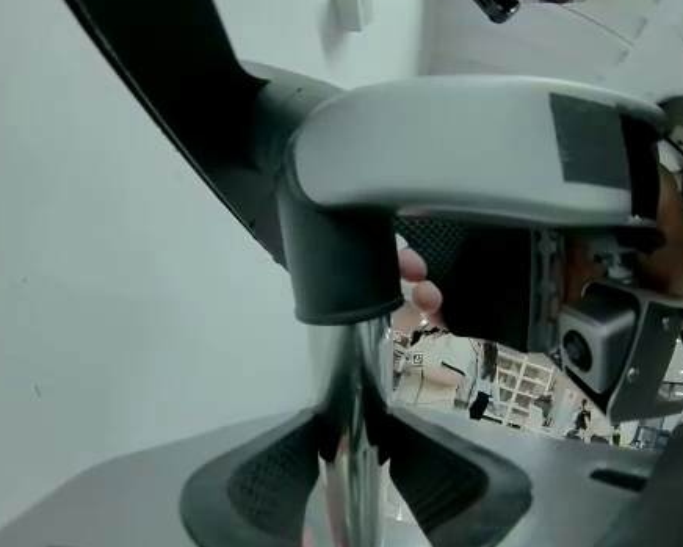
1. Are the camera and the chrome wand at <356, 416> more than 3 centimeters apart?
Yes
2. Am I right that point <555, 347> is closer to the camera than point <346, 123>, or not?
No
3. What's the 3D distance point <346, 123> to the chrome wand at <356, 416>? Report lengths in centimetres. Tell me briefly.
Just about 8.1 centimeters.
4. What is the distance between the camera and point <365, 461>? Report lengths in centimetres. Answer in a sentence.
It's about 6.2 centimeters away.
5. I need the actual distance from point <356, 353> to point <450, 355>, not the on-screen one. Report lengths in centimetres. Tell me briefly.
Estimated: 131.5 centimeters.
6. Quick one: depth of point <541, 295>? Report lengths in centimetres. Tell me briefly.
10.8 centimeters, roughly.
